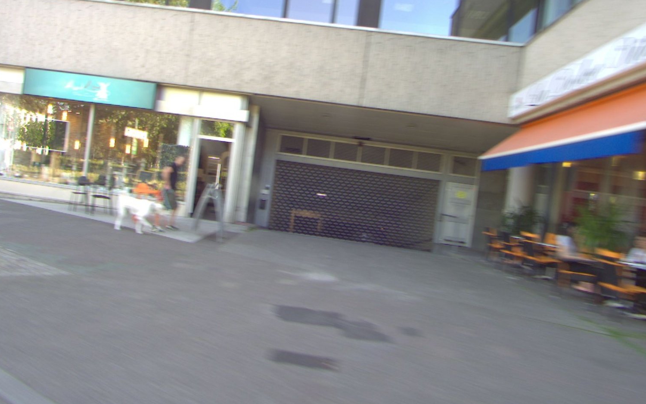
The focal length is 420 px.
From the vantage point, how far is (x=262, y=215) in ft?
47.4

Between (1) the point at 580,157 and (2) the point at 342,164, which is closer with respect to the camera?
(1) the point at 580,157

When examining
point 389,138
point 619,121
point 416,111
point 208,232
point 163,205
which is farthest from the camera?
point 389,138

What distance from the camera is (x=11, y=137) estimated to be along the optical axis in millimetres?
12242

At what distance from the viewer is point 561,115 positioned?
9.23m

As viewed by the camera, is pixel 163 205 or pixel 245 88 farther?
pixel 245 88

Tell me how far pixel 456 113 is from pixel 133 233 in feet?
27.3

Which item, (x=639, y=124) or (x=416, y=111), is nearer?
(x=639, y=124)

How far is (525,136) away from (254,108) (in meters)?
7.22

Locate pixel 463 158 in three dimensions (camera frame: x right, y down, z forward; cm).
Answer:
(466, -140, 1440)

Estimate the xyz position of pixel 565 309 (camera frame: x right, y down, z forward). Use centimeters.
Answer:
(362, 154, 660)

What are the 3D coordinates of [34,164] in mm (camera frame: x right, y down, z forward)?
(-8229, -1033, 11665)

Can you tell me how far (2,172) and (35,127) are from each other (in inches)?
73.0

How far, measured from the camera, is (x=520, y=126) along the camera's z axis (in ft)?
37.8

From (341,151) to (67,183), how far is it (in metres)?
8.40

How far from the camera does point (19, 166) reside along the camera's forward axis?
12.4 m

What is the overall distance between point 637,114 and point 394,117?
6.35 meters

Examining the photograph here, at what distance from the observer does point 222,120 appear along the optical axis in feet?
37.4

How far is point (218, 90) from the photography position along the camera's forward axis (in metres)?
11.2

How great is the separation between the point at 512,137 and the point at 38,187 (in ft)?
44.3

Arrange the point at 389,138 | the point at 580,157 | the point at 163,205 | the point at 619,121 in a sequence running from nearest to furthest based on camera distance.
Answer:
the point at 619,121 → the point at 580,157 → the point at 163,205 → the point at 389,138

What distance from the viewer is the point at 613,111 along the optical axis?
22.8ft

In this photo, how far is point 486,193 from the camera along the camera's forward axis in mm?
14202
